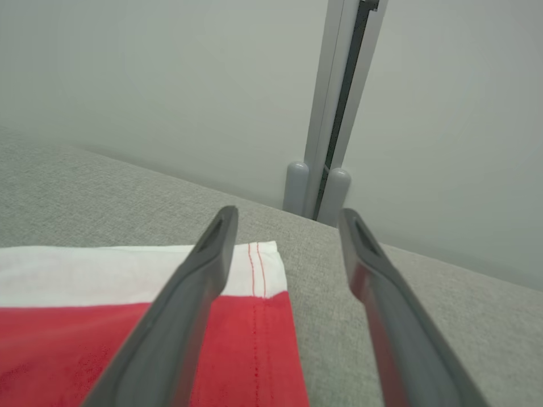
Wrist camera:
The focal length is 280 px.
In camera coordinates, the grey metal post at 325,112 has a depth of 40.6 centimetres.
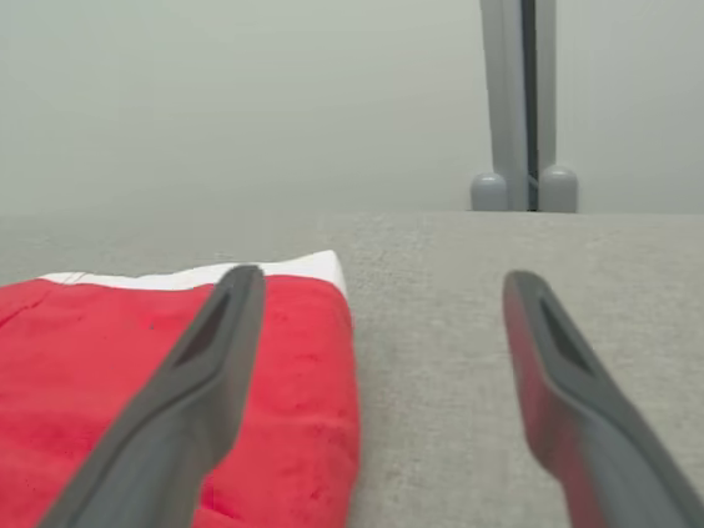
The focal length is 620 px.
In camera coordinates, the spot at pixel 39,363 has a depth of 21.7 centimetres.
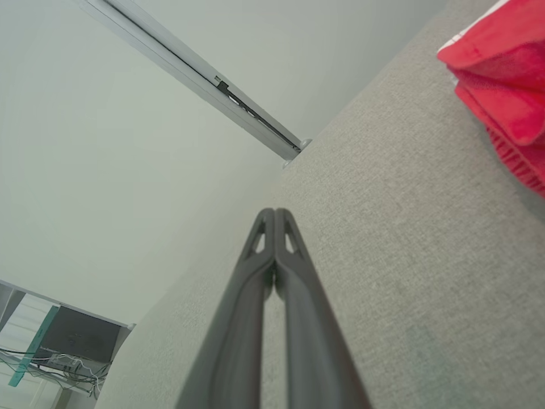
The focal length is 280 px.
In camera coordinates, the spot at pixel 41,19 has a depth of 52.4 centimetres.
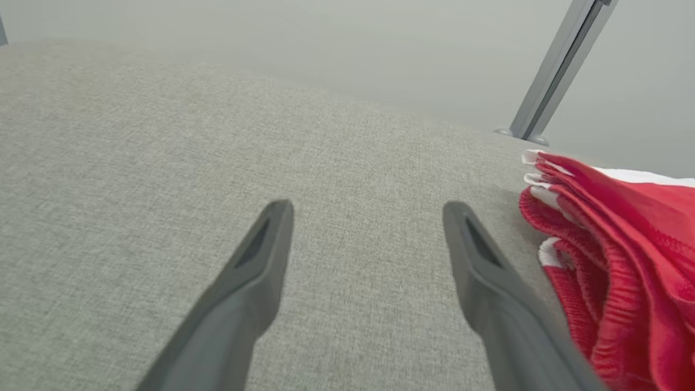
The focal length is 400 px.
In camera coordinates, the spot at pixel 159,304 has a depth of 18.0 centimetres.
